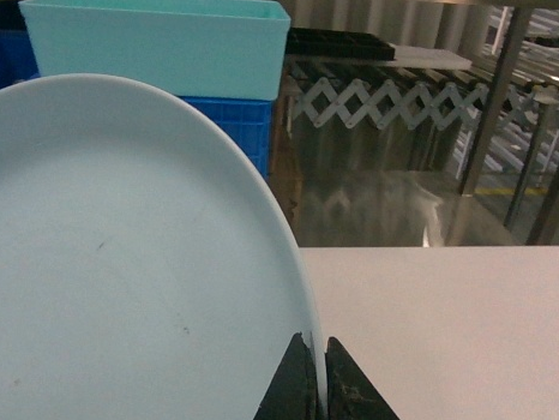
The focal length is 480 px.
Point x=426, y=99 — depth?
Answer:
1692mm
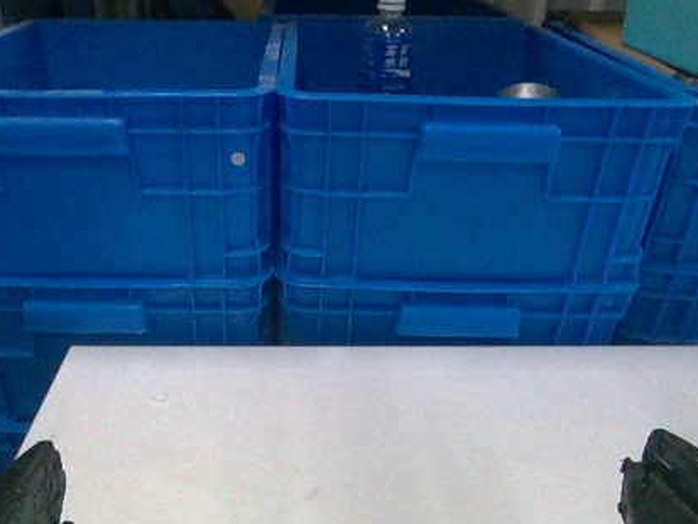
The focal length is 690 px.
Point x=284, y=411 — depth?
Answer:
498mm
